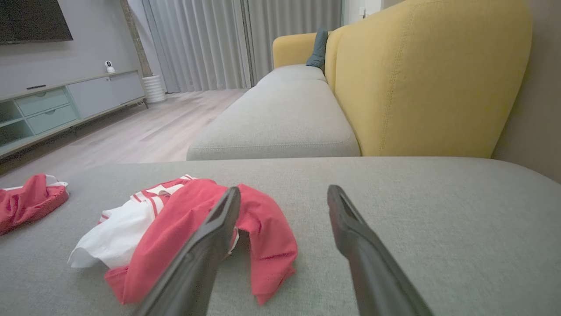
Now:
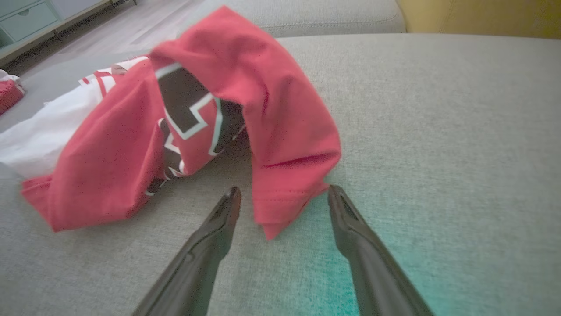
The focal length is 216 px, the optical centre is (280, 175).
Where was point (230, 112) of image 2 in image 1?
[242, 233]
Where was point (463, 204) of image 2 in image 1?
hidden
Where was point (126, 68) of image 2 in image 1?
[170, 193]
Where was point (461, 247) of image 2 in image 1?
hidden
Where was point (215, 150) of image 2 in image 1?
[232, 251]
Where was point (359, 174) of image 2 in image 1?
[314, 262]
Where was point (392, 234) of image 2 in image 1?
[331, 299]
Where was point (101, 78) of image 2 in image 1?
[152, 198]
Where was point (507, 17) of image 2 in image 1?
[421, 142]
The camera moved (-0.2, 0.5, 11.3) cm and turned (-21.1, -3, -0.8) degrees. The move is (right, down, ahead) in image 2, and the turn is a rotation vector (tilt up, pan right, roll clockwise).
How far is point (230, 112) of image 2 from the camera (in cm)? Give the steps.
In image 1: (242, 233)
Lens distortion: small
Corrected for the turn = (242, 233) rotated by (21.1, 3, 0.8) degrees = (254, 151)
Disparity in y = 151 - 112 = 39 px
Pixels from centre = 151 - 175 = -24 px
Depth = (focal length * move down - pixels from centre * move ahead) / disparity = (216 * 0.5 - (-24) * 11.3) / 39 = (108 - (-271.2)) / 39 = 379.2 / 39 = 9.7 cm
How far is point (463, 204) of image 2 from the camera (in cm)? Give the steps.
In image 1: hidden, so can't triangulate
Depth by eye: about 12.3 cm
